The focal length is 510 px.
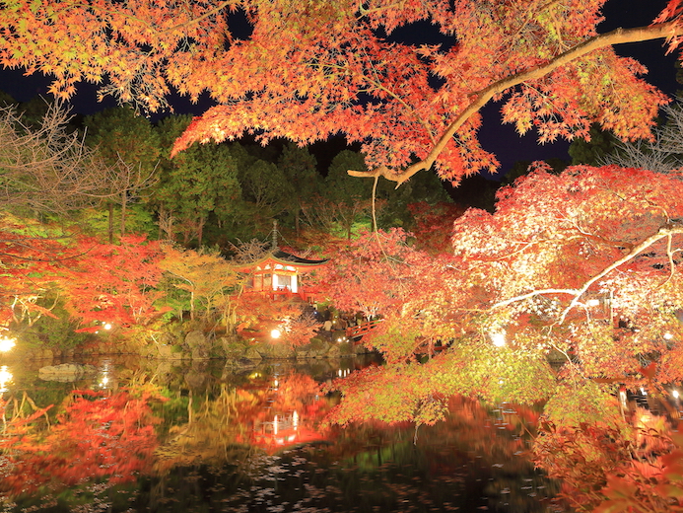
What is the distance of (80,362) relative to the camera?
23.9 metres

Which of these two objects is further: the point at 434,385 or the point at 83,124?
the point at 83,124

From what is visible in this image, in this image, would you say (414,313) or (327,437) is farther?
(327,437)

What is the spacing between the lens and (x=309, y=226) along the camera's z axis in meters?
37.9

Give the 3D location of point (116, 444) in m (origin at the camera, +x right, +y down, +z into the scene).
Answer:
(-4.77, 3.99, 10.77)

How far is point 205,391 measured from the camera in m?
17.4

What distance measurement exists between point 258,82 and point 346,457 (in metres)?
7.25

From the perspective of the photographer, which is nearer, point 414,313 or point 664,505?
point 664,505

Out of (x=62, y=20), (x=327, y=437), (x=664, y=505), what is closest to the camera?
(x=664, y=505)

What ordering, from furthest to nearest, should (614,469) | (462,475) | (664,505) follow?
(462,475) > (614,469) > (664,505)

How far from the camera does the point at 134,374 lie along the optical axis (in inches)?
808

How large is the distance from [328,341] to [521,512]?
64.9 ft

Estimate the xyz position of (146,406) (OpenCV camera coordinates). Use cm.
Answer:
(-560, 431, 1456)

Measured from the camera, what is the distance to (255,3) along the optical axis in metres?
5.66

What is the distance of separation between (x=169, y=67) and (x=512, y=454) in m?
9.13

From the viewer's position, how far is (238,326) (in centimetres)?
2574

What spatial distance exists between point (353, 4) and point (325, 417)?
919 cm

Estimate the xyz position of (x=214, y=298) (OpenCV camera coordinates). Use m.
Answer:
(-6.54, 2.15, 26.13)

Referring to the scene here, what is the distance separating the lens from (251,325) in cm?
2642

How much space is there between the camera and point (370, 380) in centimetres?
1017

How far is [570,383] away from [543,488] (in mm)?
1947

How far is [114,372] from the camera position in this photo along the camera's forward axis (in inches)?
823

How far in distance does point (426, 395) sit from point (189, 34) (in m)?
7.22
